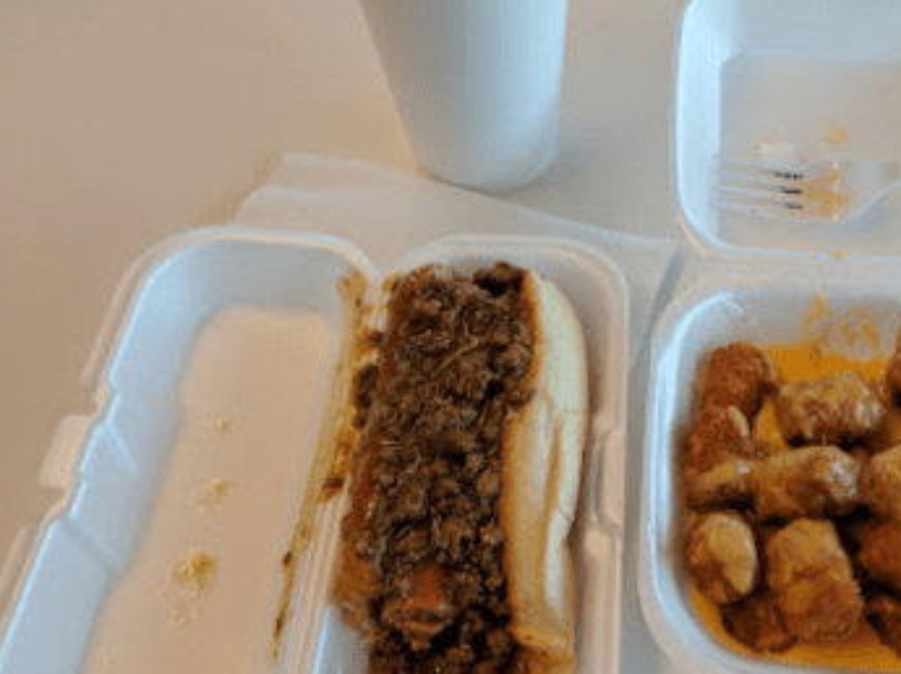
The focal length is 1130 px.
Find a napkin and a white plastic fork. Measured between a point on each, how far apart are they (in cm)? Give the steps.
Napkin: pixel (432, 218), depth: about 35.6 cm
White plastic fork: pixel (873, 178), depth: about 34.8 cm
Gap in the image plane: about 13.8 cm
Depth gap = 35.6 - 34.8 = 0.8 cm
Distance = sqrt(gap in the image plane^2 + depth gap^2) = sqrt(13.8^2 + 0.8^2) = 13.8 cm
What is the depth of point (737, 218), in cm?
35.2
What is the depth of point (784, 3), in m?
0.389
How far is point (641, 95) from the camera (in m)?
0.394
